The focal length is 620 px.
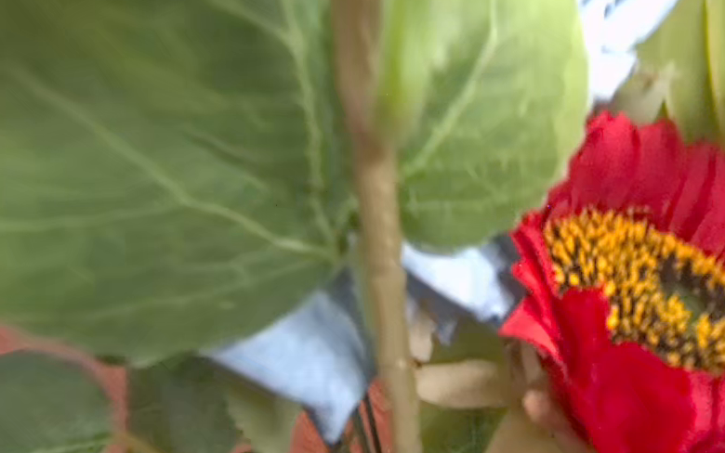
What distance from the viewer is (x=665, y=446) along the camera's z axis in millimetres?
86

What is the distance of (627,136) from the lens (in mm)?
113

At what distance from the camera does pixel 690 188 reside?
0.116 metres

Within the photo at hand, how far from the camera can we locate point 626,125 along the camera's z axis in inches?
4.47

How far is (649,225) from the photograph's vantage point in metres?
0.116

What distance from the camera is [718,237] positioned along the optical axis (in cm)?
11.5

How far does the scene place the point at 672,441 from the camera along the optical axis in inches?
3.36

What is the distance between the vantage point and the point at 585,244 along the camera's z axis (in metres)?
0.110
